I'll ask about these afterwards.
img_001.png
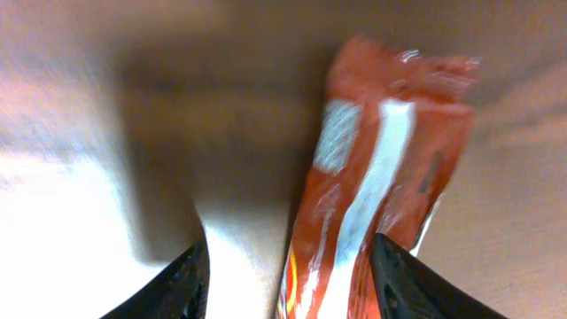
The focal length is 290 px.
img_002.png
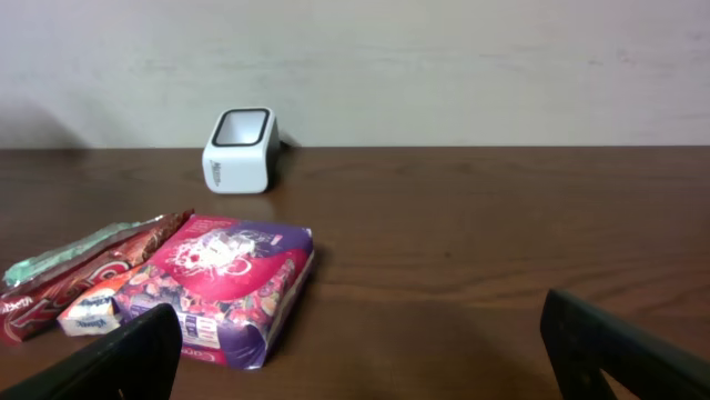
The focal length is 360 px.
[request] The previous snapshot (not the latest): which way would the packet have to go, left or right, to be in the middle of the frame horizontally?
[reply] left
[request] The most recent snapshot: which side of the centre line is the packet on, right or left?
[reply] left
